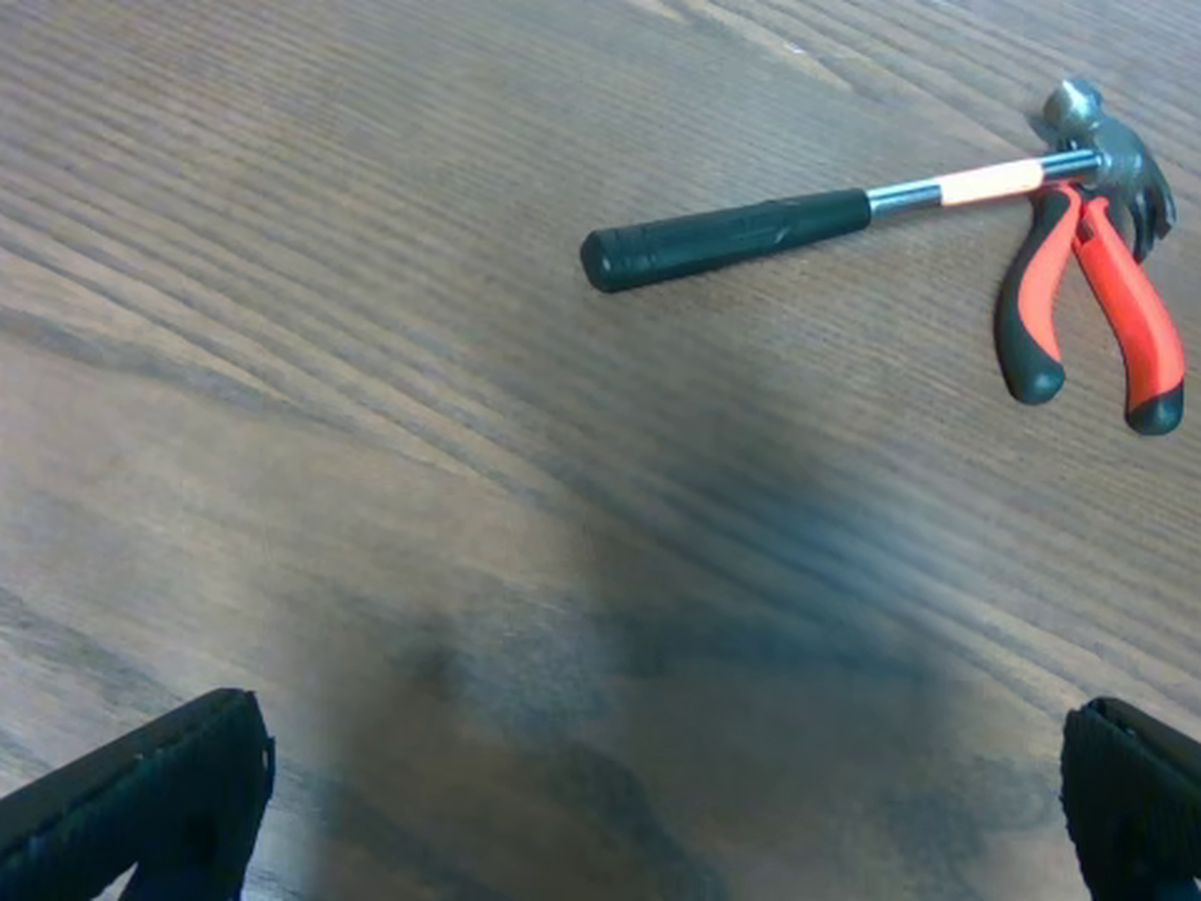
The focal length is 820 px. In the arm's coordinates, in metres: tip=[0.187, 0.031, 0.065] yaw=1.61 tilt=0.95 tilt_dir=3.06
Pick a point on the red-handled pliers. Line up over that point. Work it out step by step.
Red-handled pliers: pixel (1072, 223)
Spot straight below the gripper: (596, 796)
Offset right in the picture: about 0.134 m
Offset up in the picture: about 0.161 m
Picture right, in the arm's axes = (cos(yaw), sin(yaw)) = (cos(1.61), sin(1.61)) = (-0.039, 0.999)
Picture up, in the arm's axes = (-sin(yaw), cos(yaw)) = (-0.999, -0.039)
Move = offset right * picture right + offset up * picture up = 0.134 * (-0.039, 0.999) + 0.161 * (-0.999, -0.039) = (-0.166, 0.128) m
New position = tip + move = (0.187, 0.031) + (-0.166, 0.128) = (0.021, 0.159) m
Distance to move = sqrt((-0.166)^2 + 0.128^2) = 0.210 m
Already lined up (within 0.02 m)? 0.210 >= 0.02, so no
